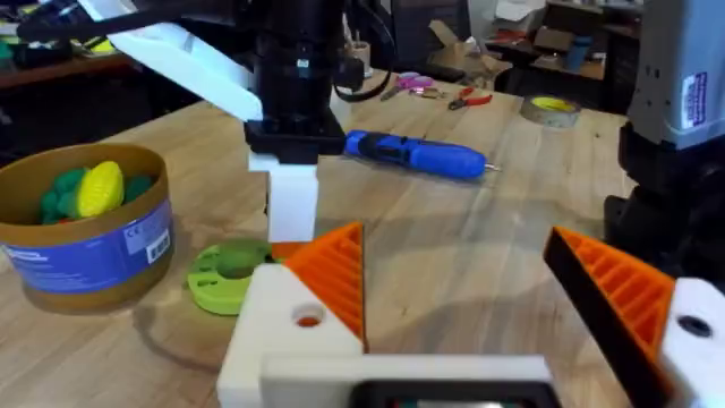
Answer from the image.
Which one is less deep in the scene, the disc near <227, 272> or the screwdriver near <414, 153>? Format: JSON
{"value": "disc"}
Which is the more faraway one, pixel <348, 366> or the bucket near <84, 231>? Format: JSON
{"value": "bucket near <84, 231>"}
Need depth of pixel <598, 146> from the camera. Answer in cm. Format: JSON
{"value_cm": 70.5}
So is pixel <450, 370> further from the camera than 4cm, would you say? Format: JSON
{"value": true}
Pick the nearer of pixel <246, 76> and pixel <265, 20>. Format: JSON
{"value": "pixel <265, 20>"}
Which is further into the scene, pixel <578, 142> or pixel <688, 113>? Format: JSON
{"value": "pixel <578, 142>"}
need distance the bucket near <84, 231> to the disc near <227, 272>
Answer in cm. Format: JSON
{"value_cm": 12.7}
